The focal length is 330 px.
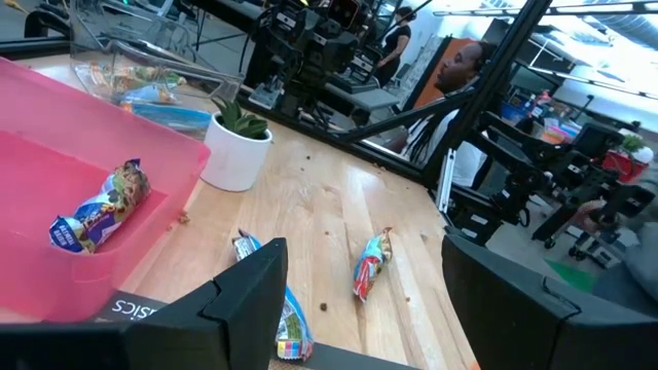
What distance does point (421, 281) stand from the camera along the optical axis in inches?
16.71

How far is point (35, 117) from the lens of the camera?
0.306 m

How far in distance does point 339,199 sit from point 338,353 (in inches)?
10.92

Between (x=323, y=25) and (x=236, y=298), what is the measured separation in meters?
0.537

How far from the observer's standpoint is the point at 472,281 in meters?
0.086

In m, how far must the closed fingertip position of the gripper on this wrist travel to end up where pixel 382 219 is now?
0.432

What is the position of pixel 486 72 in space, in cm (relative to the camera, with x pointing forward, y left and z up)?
(69.1, -32.4, 24.3)

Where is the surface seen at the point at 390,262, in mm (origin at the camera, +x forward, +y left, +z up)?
(429, -75, -95)

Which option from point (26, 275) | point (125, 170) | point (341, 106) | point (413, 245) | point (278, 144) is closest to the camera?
point (26, 275)

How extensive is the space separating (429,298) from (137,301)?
12.11 inches

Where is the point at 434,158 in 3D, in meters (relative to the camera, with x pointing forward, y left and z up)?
(0.773, -0.239, 0.069)

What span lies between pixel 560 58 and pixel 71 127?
4.764 m

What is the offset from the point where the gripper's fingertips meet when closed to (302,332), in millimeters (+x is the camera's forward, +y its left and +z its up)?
(134, 31, -87)

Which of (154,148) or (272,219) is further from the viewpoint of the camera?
(272,219)

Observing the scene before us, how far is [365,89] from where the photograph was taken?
1223mm

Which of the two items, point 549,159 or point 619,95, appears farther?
point 619,95

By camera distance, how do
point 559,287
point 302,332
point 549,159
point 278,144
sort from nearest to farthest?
point 559,287, point 302,332, point 278,144, point 549,159

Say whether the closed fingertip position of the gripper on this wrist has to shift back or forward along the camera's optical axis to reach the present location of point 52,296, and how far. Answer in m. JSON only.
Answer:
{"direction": "forward", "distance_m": 0.080}

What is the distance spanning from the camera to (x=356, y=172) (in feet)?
2.182

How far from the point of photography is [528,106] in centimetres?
390.6

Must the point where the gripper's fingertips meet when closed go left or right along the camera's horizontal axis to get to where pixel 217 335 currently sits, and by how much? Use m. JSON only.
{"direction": "left", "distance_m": 0.030}

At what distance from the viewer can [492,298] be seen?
0.252ft

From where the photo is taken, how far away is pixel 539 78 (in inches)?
153.17

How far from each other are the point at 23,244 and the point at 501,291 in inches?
8.39

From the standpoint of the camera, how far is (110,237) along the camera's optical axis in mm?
269

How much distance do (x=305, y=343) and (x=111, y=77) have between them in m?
0.476
